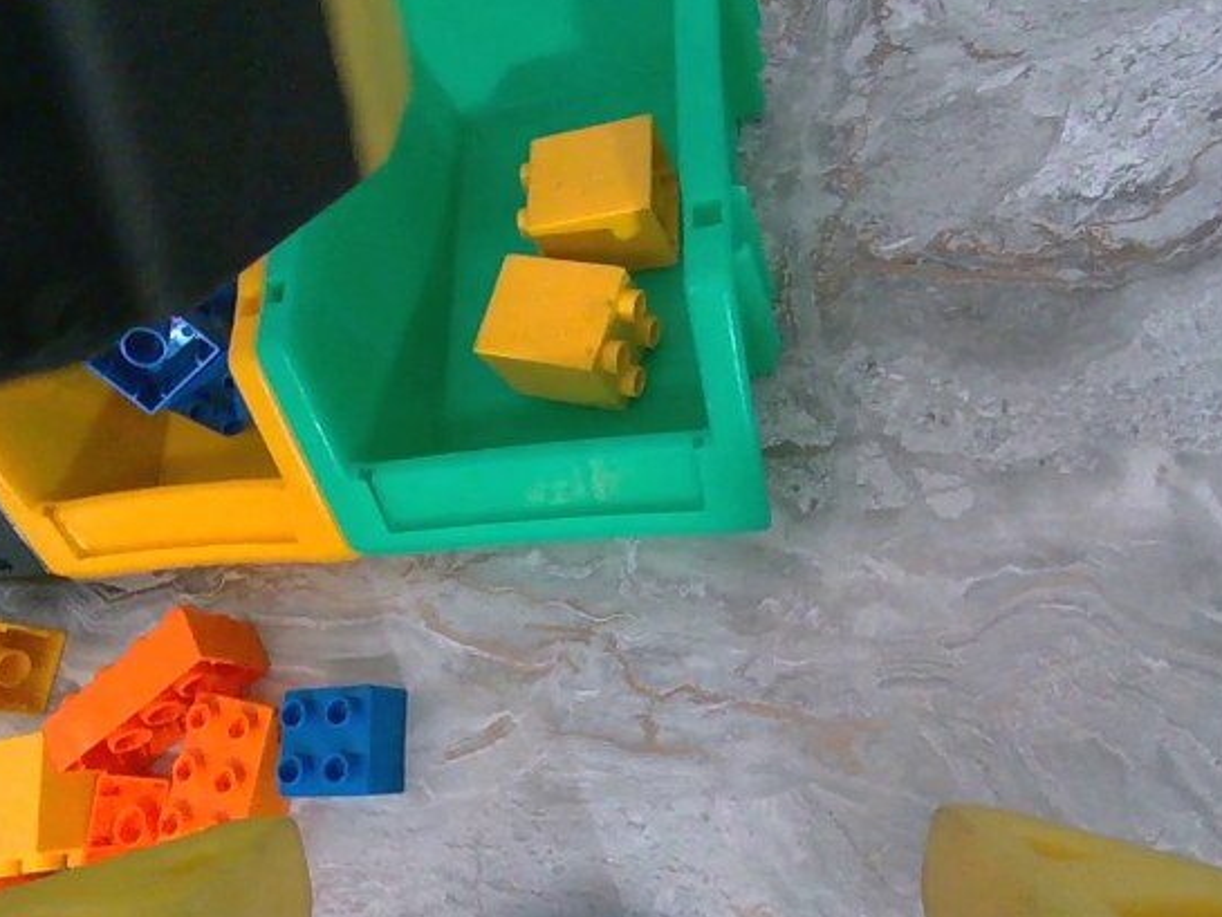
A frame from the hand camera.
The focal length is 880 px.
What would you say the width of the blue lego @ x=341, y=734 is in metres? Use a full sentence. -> A grasp on the blue lego @ x=341, y=734 requires a jaw opening of about 0.036 m.
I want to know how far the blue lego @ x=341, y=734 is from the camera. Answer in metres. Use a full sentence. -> The blue lego @ x=341, y=734 appears at a camera distance of 0.255 m.
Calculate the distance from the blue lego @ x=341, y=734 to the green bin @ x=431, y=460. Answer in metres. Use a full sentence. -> Between the blue lego @ x=341, y=734 and the green bin @ x=431, y=460, the distance is 0.087 m.
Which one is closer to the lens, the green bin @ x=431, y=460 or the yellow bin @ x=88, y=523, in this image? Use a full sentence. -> Comparing how far the green bin @ x=431, y=460 and the yellow bin @ x=88, y=523 are from the camera, the nearer is the green bin.
